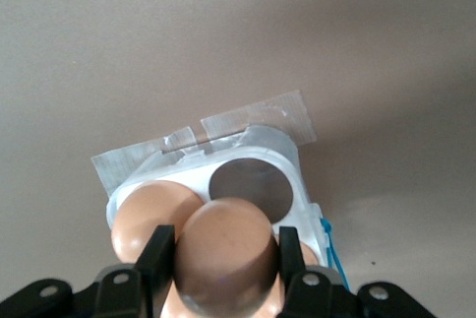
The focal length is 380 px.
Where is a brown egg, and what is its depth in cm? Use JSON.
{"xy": [225, 257], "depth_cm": 14.0}
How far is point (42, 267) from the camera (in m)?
0.262
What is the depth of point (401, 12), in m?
0.178
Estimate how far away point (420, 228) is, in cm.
21.5
